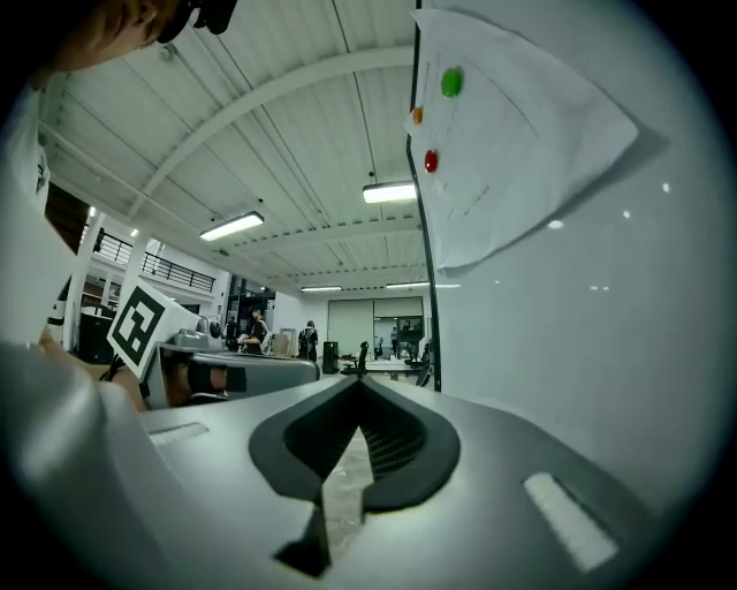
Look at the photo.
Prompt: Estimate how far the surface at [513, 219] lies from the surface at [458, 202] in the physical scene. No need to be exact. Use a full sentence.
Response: The estimated distance from the surface at [513, 219] to the surface at [458, 202] is 3 inches.

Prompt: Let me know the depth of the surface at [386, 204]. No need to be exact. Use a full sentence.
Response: The range from the camera to the surface at [386, 204] is 85 inches.

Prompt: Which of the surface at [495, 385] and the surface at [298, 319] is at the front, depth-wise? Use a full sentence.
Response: When the surface at [495, 385] and the surface at [298, 319] are compared by distance to the camera, the closer is the surface at [495, 385].

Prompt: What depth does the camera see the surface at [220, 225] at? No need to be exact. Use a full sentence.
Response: As far as I can tell, the surface at [220, 225] is 72 inches from the camera.

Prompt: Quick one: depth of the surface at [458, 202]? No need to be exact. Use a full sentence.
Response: The range from the camera to the surface at [458, 202] is 6 inches.

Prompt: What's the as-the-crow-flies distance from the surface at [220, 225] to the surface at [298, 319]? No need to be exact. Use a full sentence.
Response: The surface at [220, 225] and the surface at [298, 319] sit about 131 inches from each other.

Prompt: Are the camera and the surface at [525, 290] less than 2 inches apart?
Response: no

